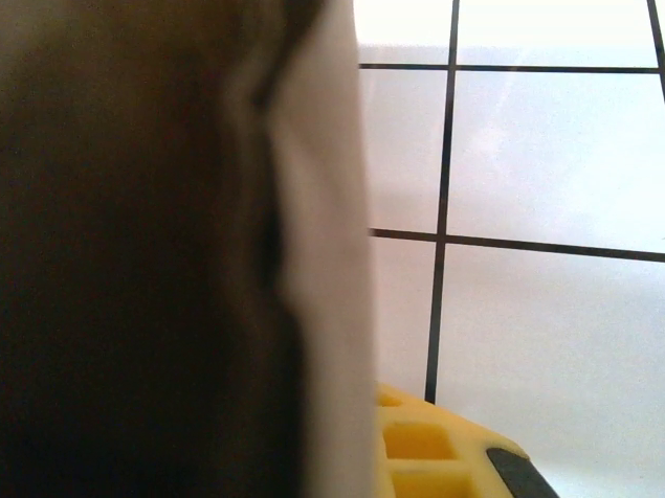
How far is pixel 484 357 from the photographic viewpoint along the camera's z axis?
159mm

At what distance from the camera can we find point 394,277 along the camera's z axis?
0.580 feet

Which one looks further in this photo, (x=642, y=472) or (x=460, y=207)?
(x=460, y=207)

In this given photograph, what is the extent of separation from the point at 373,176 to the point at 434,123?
0.042 m

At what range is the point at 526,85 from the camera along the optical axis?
0.208 meters

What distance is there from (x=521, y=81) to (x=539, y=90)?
0.035 feet

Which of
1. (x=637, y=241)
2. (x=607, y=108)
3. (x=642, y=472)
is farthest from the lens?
(x=607, y=108)

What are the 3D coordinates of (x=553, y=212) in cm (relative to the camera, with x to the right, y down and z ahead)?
(9.6, -1.6, 17.9)

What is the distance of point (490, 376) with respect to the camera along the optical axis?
0.156m

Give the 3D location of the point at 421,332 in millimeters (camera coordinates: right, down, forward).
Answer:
(36, 33, 166)

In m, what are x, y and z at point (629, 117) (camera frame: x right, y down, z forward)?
(0.139, -0.062, 0.192)

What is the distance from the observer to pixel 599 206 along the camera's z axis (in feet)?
0.582

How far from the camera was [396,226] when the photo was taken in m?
0.186

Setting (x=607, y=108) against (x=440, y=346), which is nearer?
(x=440, y=346)

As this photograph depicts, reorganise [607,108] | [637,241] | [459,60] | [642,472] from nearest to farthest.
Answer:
[642,472] < [637,241] < [607,108] < [459,60]

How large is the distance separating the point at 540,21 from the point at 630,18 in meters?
0.044

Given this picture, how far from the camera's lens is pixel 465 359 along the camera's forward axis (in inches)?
6.29

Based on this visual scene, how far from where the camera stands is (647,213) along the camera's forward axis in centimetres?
17.3

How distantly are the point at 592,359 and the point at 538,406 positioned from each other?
2.8cm

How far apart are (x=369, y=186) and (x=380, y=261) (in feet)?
0.126

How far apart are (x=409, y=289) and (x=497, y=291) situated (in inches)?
1.40

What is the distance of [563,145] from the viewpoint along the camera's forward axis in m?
0.191

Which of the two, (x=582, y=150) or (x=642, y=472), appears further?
(x=582, y=150)
